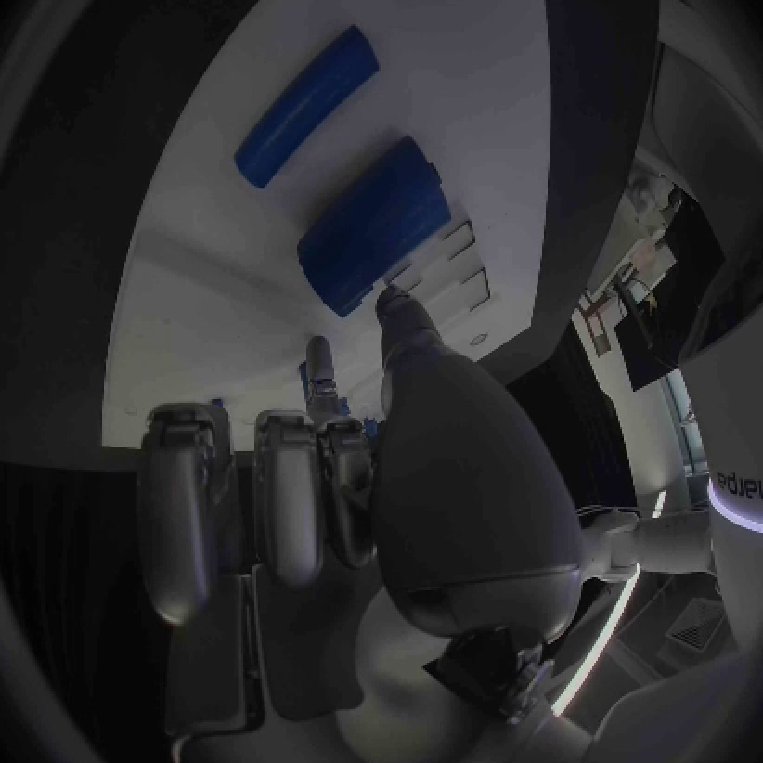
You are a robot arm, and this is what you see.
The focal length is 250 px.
[request] What's the overall length of the blue cylinder at pixel <396, 205>?
(1) 13 mm (2) 60 mm (3) 28 mm (4) 126 mm
[reply] (2)
[request] gripper aperture needed for the blue cylinder at pixel <396, 205> in millimetres?
[reply] 31 mm.
